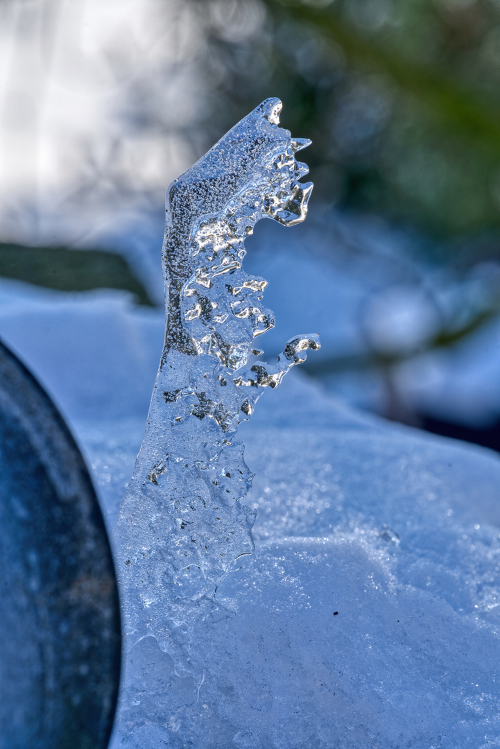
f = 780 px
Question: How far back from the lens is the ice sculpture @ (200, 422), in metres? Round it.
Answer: 0.18 m

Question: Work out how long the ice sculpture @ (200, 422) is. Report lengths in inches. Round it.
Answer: 6 in

